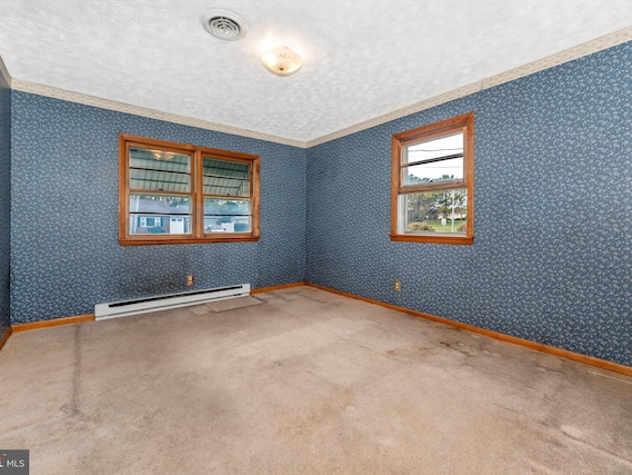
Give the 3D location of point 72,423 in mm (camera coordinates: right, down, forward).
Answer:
(-1353, 1028, 1584)

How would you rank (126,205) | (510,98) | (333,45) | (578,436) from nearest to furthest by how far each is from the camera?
1. (578,436)
2. (333,45)
3. (510,98)
4. (126,205)

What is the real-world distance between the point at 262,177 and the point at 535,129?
11.5 feet

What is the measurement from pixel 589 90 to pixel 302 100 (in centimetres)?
263

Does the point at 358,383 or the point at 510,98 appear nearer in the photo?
the point at 358,383

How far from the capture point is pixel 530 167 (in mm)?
2729

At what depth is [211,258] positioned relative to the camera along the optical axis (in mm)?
4247

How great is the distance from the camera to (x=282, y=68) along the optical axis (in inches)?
98.8

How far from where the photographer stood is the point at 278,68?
251 cm

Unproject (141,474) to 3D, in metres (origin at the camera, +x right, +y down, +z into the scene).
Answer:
(-0.77, 1.04, 1.27)

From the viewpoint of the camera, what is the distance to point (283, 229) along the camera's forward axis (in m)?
5.03

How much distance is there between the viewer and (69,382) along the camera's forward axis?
79.0 inches

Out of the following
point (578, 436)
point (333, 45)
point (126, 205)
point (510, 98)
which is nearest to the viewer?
point (578, 436)

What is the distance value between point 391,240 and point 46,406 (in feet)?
11.6

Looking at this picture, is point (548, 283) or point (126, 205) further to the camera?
point (126, 205)

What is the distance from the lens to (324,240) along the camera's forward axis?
4917 millimetres

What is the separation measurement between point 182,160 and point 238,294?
210cm

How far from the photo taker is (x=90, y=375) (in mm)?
2099

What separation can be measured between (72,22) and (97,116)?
1.47 metres

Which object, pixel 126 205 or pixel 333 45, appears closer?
pixel 333 45

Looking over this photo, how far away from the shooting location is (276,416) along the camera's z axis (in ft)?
5.56

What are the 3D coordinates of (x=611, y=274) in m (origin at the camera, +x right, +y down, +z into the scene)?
(2.29, 0.28, 2.35)

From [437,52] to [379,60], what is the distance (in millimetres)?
481
